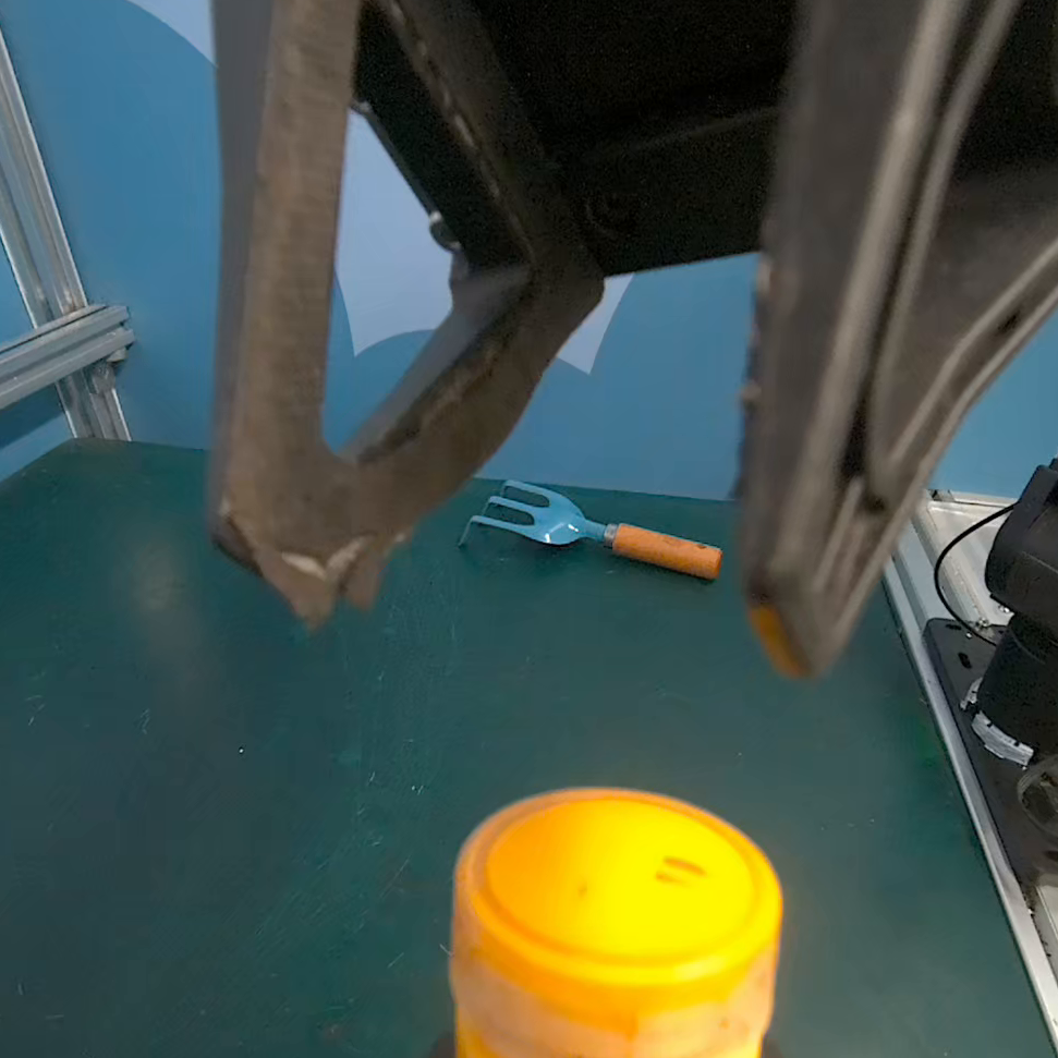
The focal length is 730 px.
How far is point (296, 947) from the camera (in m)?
0.302
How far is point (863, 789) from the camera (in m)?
0.391
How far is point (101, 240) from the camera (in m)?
0.600
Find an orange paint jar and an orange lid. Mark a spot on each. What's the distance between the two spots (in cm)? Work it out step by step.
Orange paint jar: at (609, 1022), depth ≈ 6.2 cm
Orange lid: at (616, 876), depth ≈ 7.1 cm
Gap across the image ≈ 0.9 cm
Depth gap = 7.1 - 6.2 = 0.9 cm
Straight-line distance = √(gap across the image² + depth gap²) = √(0.9² + 0.9²) = 1.3 cm
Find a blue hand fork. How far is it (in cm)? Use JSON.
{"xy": [586, 530], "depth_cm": 54.5}
